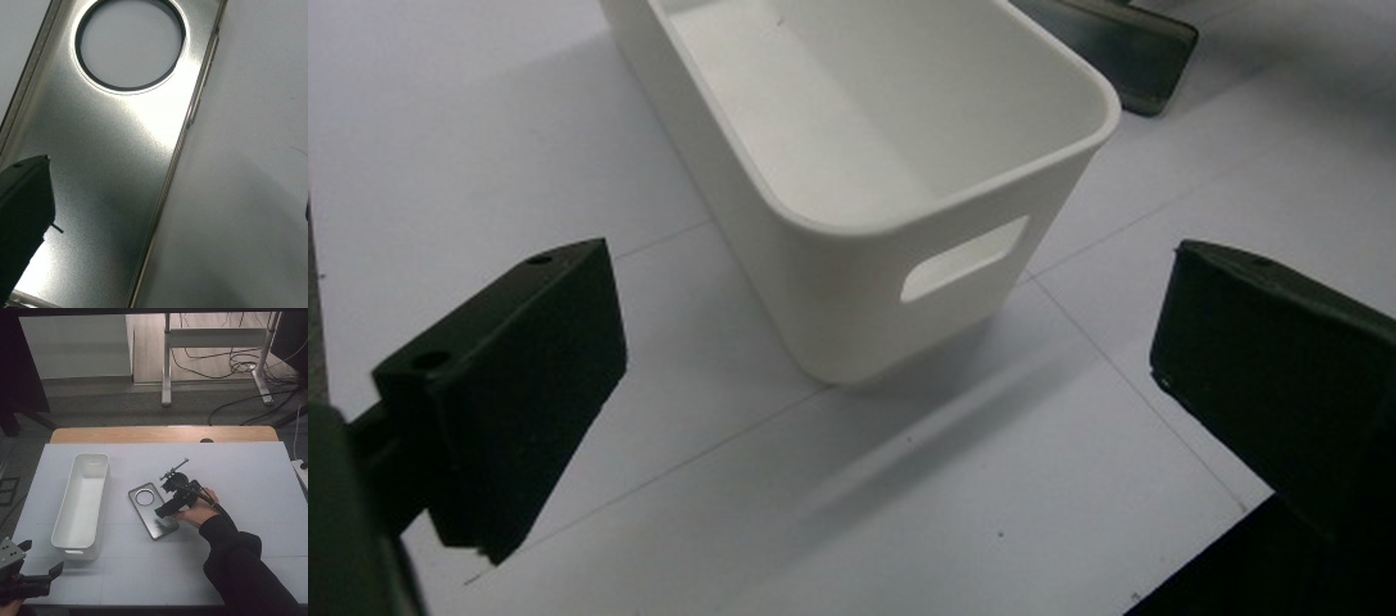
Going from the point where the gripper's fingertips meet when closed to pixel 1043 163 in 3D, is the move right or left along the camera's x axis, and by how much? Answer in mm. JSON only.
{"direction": "right", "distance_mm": 40}

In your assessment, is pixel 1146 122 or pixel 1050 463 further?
pixel 1146 122

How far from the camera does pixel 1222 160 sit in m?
0.268

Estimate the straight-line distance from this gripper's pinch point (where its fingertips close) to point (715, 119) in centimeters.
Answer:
6.4

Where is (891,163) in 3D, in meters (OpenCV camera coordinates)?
(0.018, -0.067, 0.255)

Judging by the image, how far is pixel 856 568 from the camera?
168mm

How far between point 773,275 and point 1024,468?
0.345ft

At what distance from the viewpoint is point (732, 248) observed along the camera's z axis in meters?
0.225

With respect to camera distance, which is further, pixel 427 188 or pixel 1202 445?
pixel 427 188

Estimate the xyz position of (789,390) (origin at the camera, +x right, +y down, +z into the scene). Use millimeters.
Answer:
(-23, 30, 199)

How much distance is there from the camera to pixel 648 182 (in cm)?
25.0

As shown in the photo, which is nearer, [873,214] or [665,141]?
[873,214]

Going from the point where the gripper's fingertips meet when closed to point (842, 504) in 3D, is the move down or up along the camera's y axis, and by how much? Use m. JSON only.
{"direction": "down", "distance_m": 0.067}

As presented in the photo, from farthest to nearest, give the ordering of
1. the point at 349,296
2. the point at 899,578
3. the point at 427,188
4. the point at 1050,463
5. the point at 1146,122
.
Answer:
1. the point at 1146,122
2. the point at 427,188
3. the point at 349,296
4. the point at 1050,463
5. the point at 899,578

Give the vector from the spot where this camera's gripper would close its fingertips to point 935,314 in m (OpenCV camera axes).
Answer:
(0.022, 0.007, 0.070)

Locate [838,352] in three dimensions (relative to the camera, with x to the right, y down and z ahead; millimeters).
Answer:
(-4, 13, 168)

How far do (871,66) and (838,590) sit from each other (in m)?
0.211

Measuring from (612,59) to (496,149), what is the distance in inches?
3.13

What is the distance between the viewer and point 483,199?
0.243 meters

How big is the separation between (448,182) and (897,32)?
0.208 m

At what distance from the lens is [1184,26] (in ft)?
0.978

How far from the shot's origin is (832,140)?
265 millimetres

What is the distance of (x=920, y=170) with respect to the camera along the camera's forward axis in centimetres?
24.7

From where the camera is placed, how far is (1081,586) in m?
0.167

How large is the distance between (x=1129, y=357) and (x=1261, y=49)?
0.238 metres

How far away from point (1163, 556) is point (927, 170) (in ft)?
0.545

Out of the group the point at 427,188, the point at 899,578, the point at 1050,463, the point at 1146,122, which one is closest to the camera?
the point at 899,578
